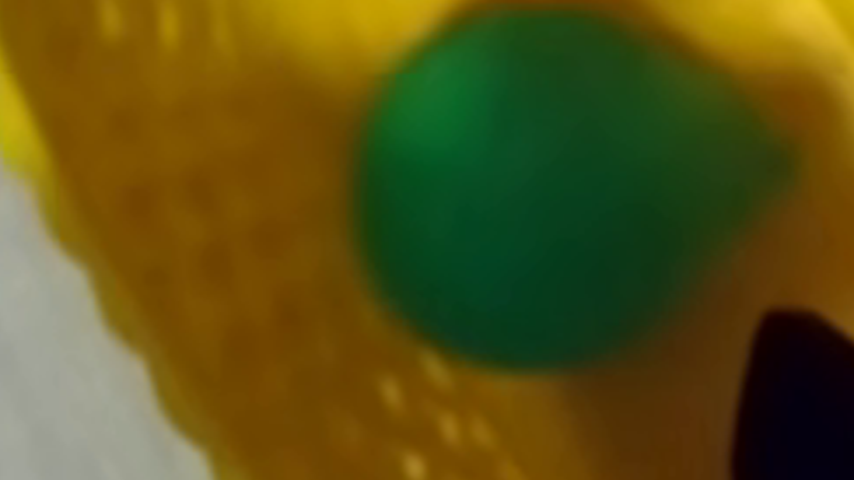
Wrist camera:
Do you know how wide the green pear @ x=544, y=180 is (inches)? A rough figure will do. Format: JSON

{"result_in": 3}

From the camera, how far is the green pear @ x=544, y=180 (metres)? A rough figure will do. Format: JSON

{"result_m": 0.28}

